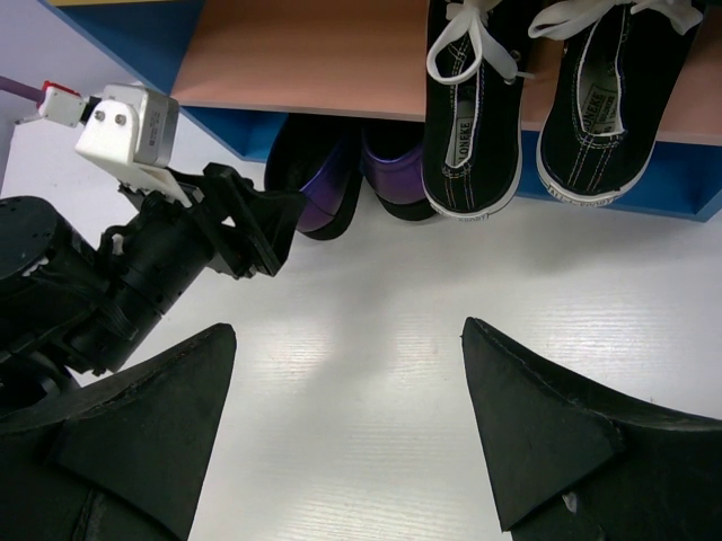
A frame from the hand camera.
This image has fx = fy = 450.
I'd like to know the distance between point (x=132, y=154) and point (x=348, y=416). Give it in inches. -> About 12.3 inches, straight-line.
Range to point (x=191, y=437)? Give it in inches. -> Close to 4.3 inches.
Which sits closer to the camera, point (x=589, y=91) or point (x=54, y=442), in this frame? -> The nearer one is point (x=54, y=442).
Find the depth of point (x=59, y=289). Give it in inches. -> Maybe 9.0 inches.
